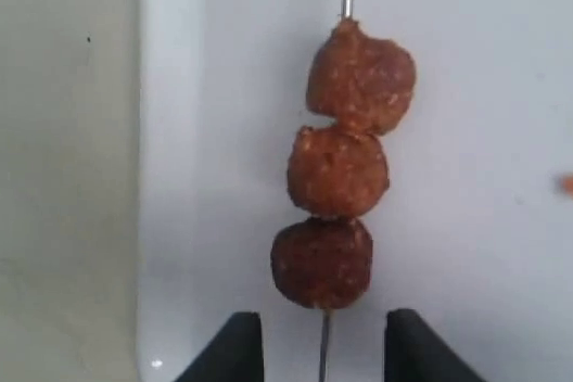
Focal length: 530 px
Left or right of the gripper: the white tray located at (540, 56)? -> right
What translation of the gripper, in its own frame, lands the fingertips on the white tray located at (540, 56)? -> right 1.8 inches / up 2.5 inches / forward 0.6 inches
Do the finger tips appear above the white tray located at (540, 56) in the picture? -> no
